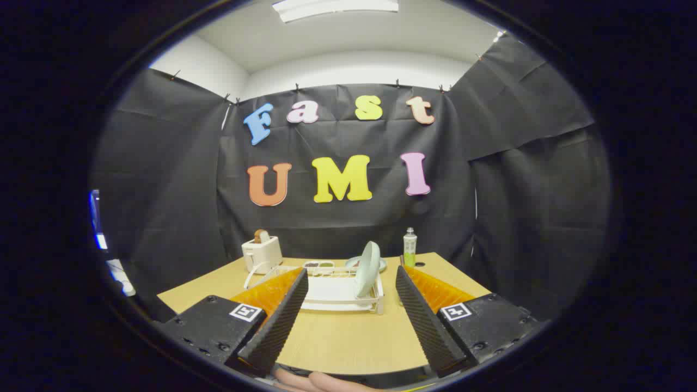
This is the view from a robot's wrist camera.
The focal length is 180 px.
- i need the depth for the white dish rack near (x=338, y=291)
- Depth: 20.7 inches.
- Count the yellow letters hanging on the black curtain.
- There are two yellow letters on the curtain.
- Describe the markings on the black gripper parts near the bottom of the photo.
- Each side of the gripper has a square black-and-white fiducial marker on it.
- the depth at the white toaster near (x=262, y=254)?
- Looks like 25.3 inches.
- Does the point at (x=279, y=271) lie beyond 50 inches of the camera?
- No
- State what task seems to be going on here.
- Handling dishes at a dish rack
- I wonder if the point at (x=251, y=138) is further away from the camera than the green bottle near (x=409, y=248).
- Yes
